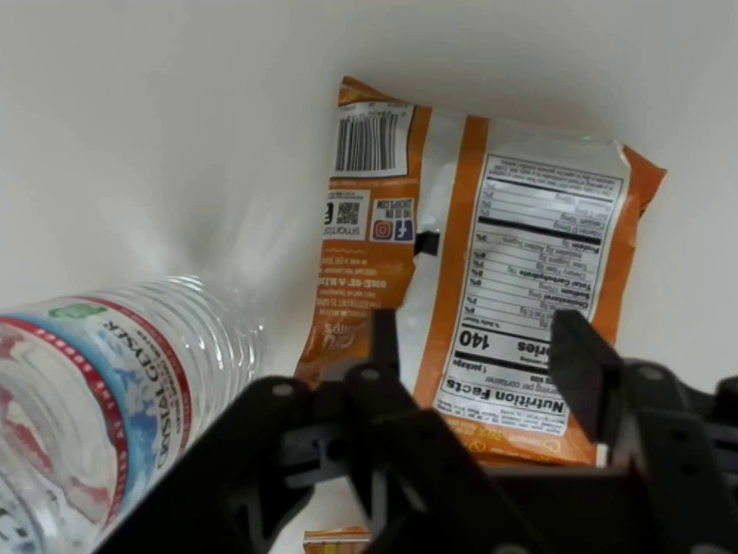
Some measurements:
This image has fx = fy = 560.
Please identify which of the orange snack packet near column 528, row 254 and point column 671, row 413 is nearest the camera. point column 671, row 413
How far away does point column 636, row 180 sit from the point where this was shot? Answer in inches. 7.8 inches
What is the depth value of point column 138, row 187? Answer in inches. 10.1 inches
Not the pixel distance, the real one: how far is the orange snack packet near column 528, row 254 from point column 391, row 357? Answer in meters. 0.086 meters
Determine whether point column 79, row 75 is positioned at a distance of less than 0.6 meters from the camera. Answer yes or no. yes
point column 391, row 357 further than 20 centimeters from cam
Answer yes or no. no
